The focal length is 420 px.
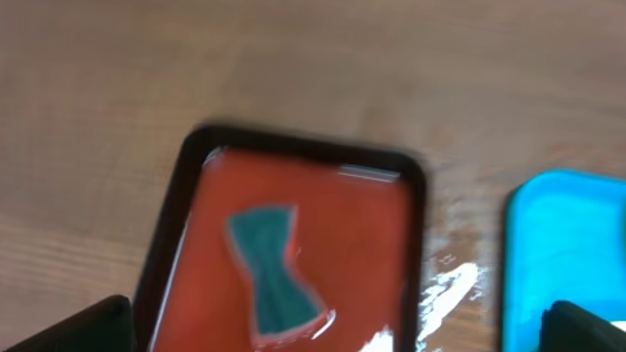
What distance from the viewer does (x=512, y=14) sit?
1.395ft

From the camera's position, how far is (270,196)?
340 millimetres

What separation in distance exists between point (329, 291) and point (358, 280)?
0.079 feet

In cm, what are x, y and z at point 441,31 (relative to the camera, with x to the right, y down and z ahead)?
(13.0, -14.6, 41.5)

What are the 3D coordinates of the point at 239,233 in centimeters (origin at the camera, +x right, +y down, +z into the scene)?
(-5.5, 4.4, 32.7)

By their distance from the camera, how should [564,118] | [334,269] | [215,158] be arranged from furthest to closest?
[564,118]
[215,158]
[334,269]

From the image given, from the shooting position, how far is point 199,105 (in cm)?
37.9

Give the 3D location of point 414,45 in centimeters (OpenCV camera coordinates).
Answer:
(10.1, -12.8, 40.8)

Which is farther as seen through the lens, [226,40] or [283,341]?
[226,40]

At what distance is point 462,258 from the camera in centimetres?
32.6

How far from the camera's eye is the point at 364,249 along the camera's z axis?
325 millimetres

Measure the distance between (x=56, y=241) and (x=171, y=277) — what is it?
0.316 ft

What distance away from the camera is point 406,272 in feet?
1.040

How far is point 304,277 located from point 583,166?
0.265m

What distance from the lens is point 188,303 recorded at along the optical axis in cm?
30.9

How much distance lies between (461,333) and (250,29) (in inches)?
12.97

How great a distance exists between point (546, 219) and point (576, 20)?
23.6cm

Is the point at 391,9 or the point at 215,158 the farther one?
the point at 391,9

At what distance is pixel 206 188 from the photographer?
1.119ft

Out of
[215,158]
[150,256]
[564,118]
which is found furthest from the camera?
[564,118]

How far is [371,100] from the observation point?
38.2cm

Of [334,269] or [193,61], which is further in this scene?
[193,61]

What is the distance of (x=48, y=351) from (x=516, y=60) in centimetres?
43.7
